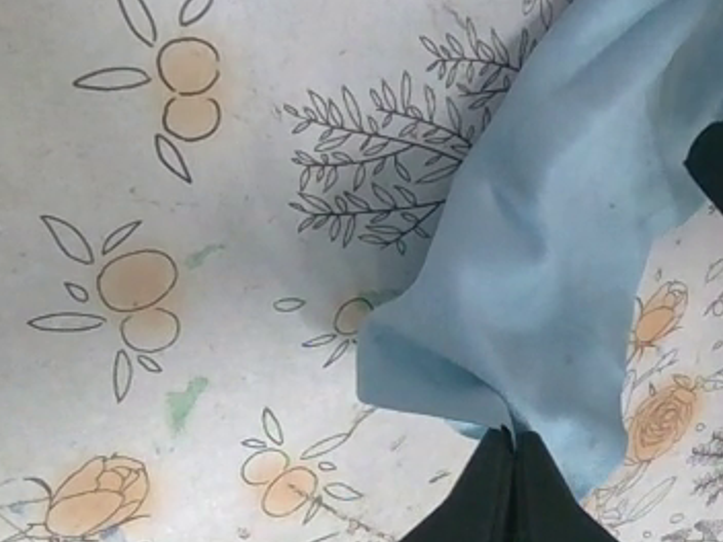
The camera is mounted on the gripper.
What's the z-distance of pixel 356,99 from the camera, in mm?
Approx. 161 mm.

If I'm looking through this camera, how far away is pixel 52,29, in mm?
Approx. 136 mm.

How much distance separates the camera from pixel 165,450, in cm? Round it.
Approx. 17 cm.

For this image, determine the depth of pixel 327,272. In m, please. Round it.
Approx. 0.17 m.

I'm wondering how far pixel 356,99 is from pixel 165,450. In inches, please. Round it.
Approx. 3 in.

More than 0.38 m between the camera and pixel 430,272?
No.

